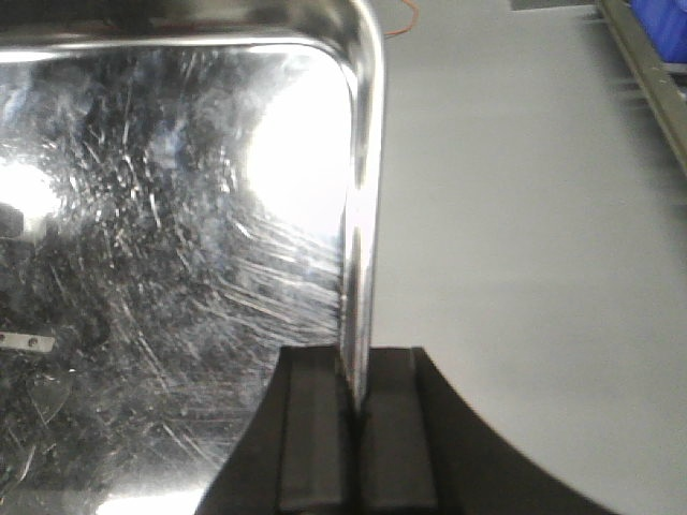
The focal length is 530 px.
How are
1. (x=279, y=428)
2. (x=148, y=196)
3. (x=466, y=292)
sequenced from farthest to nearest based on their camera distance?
(x=466, y=292) → (x=148, y=196) → (x=279, y=428)

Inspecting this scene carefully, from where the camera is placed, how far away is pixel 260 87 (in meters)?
0.169

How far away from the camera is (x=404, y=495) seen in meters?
0.074

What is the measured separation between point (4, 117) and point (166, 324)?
9.0cm

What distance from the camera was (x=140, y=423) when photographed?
15.3 centimetres

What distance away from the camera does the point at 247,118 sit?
0.164 m

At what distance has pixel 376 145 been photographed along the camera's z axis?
155mm

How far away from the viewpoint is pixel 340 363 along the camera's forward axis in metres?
0.104

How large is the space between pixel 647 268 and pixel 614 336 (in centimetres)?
19.4

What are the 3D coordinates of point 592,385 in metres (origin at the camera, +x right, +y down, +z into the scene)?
(0.473, 0.277, 1.021)

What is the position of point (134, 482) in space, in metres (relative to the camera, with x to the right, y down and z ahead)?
(-0.064, 0.074, 0.163)

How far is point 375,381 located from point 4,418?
118mm

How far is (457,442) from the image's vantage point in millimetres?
75

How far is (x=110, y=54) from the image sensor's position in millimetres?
188

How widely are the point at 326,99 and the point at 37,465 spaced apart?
0.463 feet

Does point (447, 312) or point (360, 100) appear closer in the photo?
point (360, 100)

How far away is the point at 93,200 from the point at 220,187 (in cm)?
3.5

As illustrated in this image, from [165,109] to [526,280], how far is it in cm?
111.8

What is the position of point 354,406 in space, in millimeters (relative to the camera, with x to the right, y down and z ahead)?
(2, 30, 96)

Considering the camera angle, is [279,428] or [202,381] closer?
[279,428]

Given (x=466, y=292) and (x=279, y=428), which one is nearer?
(x=279, y=428)

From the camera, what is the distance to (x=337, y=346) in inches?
4.27

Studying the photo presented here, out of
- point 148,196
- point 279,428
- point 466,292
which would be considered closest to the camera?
point 279,428
